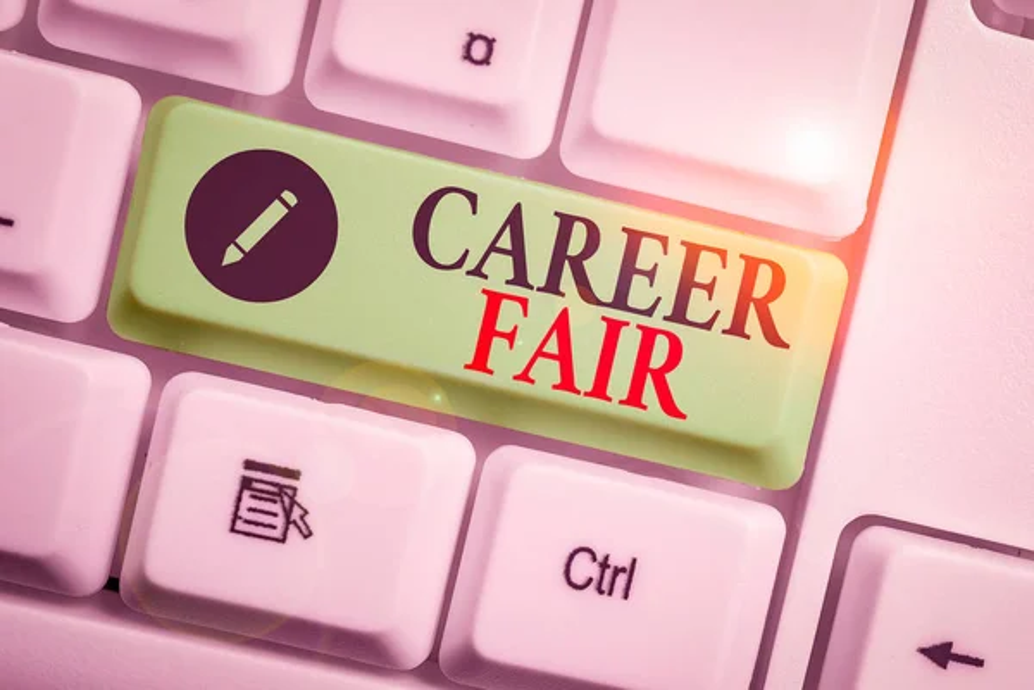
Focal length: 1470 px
the keyboard key at 476,292 length estimate (centimetres)	5
the keyboard key at 476,292 depth (centimetres)	10
